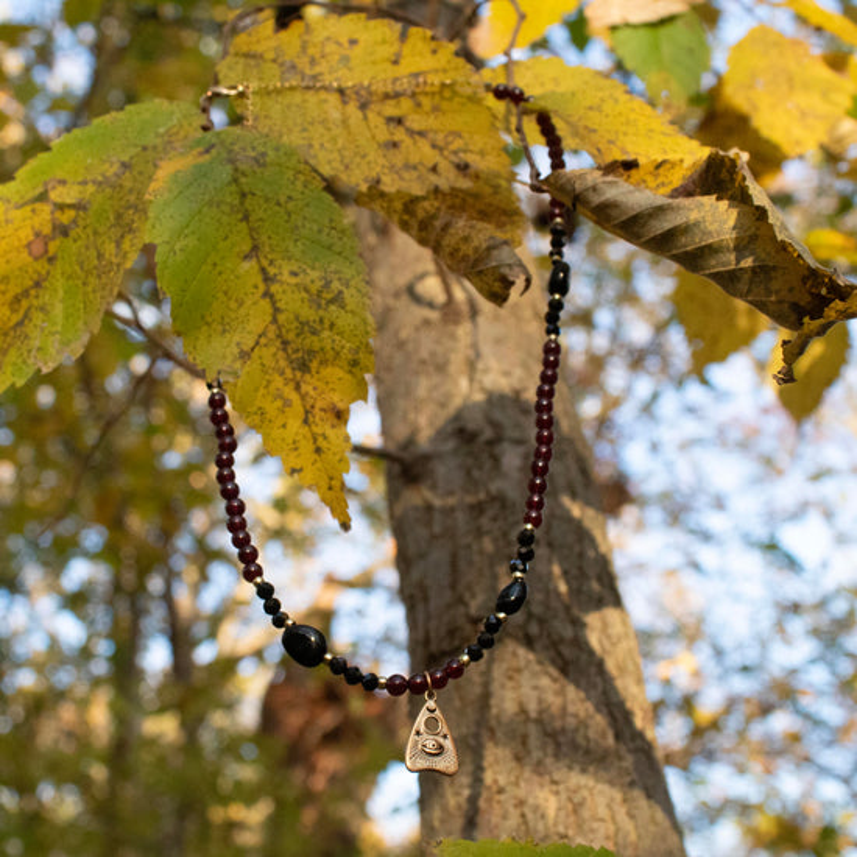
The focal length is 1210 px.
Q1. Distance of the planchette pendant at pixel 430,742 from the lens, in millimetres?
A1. About 334 mm.

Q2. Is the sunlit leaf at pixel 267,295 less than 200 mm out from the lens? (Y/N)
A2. N

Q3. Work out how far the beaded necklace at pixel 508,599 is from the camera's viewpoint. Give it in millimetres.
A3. I'd say 346 mm.

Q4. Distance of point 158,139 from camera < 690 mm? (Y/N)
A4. Y

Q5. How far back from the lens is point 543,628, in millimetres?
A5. 374 mm, roughly.

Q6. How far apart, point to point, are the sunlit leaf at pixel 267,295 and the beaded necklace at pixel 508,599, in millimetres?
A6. Best guess: 112 mm.

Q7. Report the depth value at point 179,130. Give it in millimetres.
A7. I'd say 328 mm.

